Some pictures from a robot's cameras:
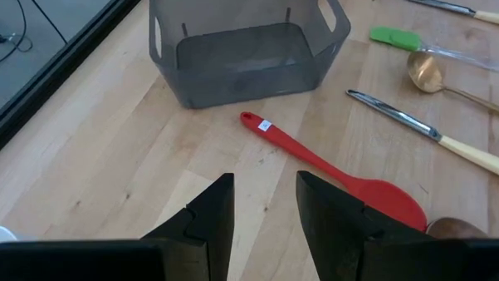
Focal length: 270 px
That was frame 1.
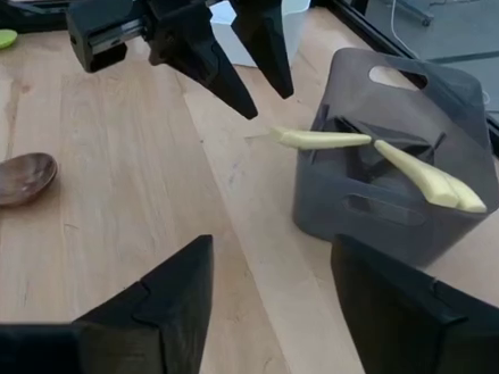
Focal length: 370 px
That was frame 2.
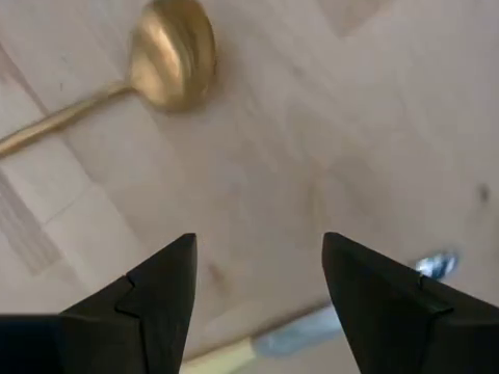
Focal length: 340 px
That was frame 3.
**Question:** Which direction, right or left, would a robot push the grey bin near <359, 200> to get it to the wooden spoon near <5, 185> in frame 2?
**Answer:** Left

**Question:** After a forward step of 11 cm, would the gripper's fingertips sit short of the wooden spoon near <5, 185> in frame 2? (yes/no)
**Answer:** Yes

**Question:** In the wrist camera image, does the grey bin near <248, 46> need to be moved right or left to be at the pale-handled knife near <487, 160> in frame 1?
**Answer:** Right

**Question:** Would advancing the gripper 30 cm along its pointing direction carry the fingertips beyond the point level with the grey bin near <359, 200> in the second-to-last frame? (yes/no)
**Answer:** Yes

